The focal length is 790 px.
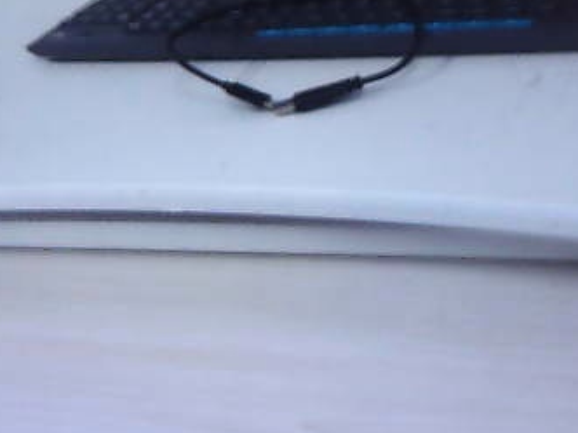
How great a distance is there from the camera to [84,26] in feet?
2.023

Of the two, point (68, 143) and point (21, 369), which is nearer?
point (21, 369)

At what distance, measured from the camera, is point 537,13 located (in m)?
0.452

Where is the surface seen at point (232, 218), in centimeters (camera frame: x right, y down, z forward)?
(-3.0, 0.1, 42.6)

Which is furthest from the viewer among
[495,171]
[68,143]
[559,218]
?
[68,143]

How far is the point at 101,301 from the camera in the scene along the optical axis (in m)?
0.447

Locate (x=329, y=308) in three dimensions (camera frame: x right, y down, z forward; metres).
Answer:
(0.020, 0.046, 0.400)

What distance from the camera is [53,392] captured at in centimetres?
39.5

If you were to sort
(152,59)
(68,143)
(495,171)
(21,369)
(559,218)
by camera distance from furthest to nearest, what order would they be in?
(152,59) > (68,143) > (21,369) > (495,171) > (559,218)

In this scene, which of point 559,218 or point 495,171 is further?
point 495,171

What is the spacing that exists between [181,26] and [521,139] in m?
0.279

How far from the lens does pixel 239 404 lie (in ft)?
1.189

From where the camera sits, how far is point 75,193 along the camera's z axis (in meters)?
0.440

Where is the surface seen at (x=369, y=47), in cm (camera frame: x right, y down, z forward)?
(5.1, -10.6, 49.1)

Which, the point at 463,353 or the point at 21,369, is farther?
the point at 21,369

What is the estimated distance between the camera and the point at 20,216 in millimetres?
475

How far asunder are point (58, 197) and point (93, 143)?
0.051 m

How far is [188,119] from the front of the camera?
18.95 inches

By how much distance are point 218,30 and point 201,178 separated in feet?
0.546

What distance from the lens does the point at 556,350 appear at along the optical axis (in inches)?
13.69

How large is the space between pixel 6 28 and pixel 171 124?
328 mm

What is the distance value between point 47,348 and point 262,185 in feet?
0.472

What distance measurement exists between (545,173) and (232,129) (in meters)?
0.182
